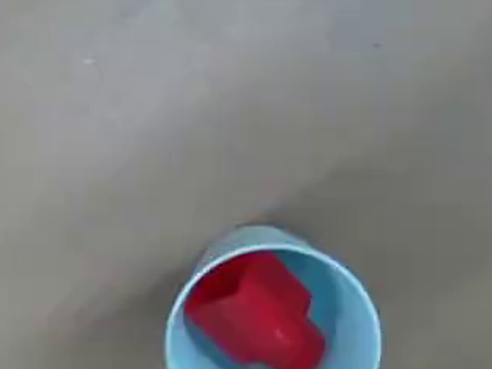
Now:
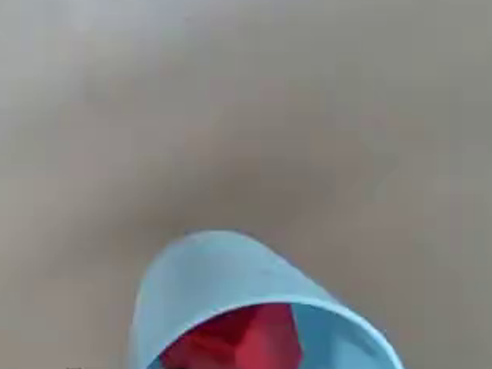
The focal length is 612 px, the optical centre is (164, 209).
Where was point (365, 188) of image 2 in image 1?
out of view
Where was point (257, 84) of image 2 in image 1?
[472, 113]
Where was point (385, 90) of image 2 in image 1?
out of view
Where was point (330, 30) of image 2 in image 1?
out of view
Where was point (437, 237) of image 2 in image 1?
out of view
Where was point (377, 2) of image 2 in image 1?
out of view
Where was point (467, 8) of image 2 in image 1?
out of view
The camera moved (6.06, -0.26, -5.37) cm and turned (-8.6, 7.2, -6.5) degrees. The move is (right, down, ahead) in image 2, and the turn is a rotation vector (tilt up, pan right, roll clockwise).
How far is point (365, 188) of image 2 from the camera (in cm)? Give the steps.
Match in image 1: out of view, so can't triangulate
Estimated depth ≈ 36.0 cm
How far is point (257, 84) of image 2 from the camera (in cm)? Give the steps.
Match in image 1: (472, 113)
Lens distortion: small
With the camera's turn undone = (472, 113) rotated by (8.6, -7.2, 6.5) degrees = (402, 55)
Parallax in x = 402 - 257 = 145 px
Pixels from centre = 402 - 164 = 238 px
Depth = (focal length · move right - pixels from centre · move ahead) / parallax = (612 · 6.06 - 238 · (-5.37)) / 145 = (3708.72 - (-1278.06)) / 145 = 4986.78 / 145 = 34.4 cm
